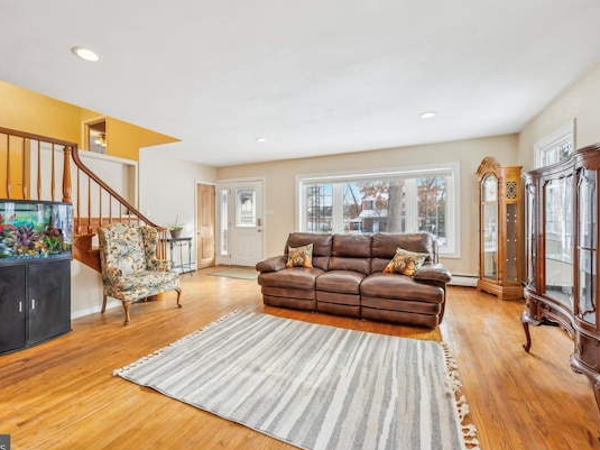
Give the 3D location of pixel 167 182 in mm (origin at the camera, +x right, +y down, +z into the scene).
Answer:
(-2586, -835, 5374)

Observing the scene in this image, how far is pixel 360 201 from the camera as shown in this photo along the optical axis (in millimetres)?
5313

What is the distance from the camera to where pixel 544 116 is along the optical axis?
330cm

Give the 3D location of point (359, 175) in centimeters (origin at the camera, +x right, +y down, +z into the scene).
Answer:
(109, -92, 521)

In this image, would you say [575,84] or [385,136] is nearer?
[575,84]

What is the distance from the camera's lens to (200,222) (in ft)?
20.0

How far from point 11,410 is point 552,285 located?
3616mm

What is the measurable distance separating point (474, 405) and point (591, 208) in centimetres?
131

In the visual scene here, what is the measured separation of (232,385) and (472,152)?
4.65m

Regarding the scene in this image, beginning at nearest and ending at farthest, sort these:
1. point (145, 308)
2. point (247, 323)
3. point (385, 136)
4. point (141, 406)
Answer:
point (141, 406)
point (247, 323)
point (145, 308)
point (385, 136)

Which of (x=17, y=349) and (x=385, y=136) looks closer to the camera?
(x=17, y=349)

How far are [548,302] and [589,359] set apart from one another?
569 millimetres

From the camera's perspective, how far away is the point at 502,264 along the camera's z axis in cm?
393

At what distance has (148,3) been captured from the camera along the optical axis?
1.55 meters

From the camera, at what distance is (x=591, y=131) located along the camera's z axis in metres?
2.44

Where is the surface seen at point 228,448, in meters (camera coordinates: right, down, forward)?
(-0.36, 1.11, 1.41)

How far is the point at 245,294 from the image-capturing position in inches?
164

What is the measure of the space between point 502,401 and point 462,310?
1.85 metres

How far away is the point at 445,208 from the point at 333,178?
1.99 metres

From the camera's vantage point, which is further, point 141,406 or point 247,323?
point 247,323

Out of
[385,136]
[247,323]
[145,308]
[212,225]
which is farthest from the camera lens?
[212,225]

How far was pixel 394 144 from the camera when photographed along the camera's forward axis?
4659 millimetres

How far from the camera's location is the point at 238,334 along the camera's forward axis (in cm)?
270
